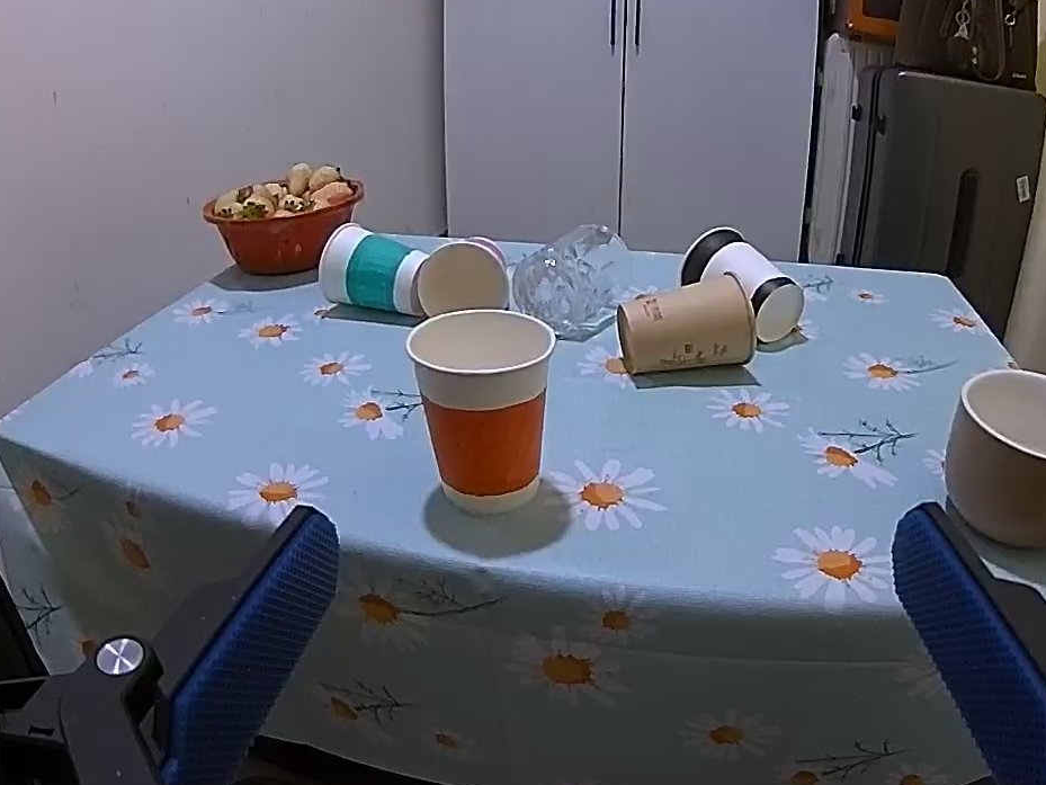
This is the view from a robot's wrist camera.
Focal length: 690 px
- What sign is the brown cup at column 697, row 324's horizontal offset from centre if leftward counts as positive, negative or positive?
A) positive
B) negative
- B)
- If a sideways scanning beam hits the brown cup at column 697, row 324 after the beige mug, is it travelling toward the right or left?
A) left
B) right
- A)
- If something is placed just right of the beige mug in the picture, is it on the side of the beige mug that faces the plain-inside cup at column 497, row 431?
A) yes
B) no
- B)
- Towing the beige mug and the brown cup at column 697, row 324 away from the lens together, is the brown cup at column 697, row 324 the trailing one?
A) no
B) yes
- A)
